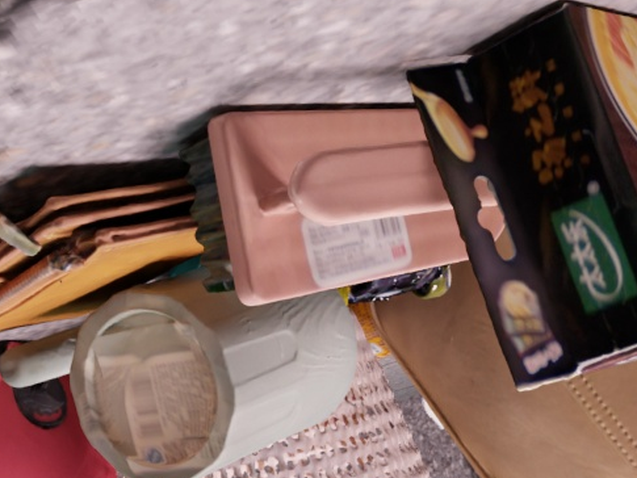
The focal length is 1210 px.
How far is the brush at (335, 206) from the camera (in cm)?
43.1
